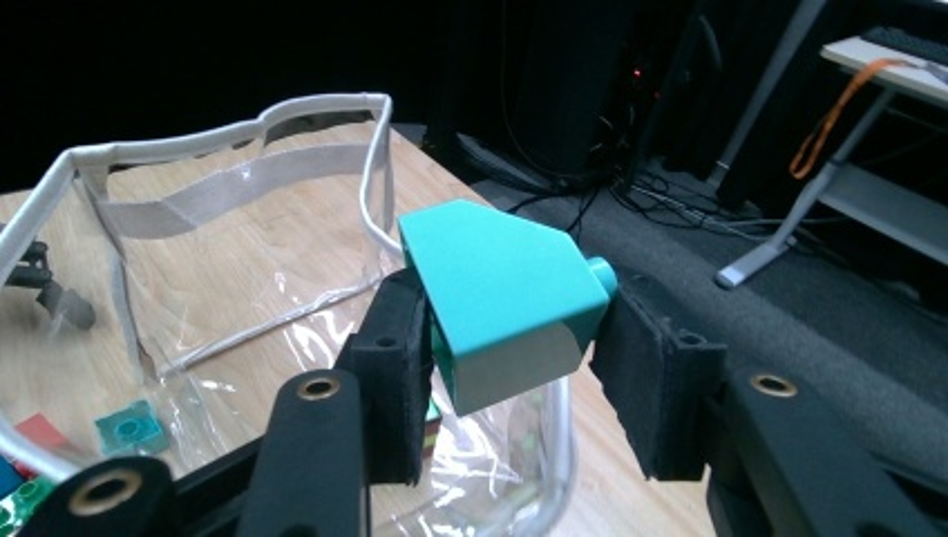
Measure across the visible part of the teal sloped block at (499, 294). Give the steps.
Physical size ≈ 3.4 cm
Edges: (434, 314), (604, 263)
Apparent size = √((604 - 434)² + (314 - 263)²) = 177 px
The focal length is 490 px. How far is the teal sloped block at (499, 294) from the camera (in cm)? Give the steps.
Depth = focal length · physical size / apparent size = 490 · 3.4 / 177 = 9.4 cm
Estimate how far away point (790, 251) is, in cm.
184.1
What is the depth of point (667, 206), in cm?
195.5
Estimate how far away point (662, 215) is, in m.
1.896
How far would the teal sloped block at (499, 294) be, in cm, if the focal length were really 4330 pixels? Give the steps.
Depth = focal length · physical size / apparent size = 4330 · 3.4 / 177 = 83.2 cm
